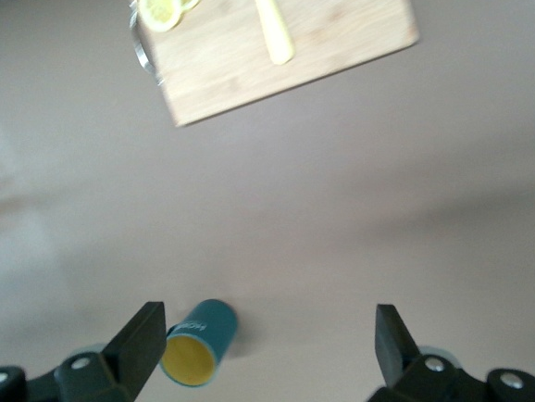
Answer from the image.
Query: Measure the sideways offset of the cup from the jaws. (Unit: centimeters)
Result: left 12.6
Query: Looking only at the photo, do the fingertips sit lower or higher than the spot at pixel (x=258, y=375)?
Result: higher
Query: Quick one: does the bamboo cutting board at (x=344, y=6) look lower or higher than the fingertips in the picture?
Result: higher
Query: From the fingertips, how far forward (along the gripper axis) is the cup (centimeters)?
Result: 31.3
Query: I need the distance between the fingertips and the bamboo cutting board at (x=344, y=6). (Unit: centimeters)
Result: 39.4
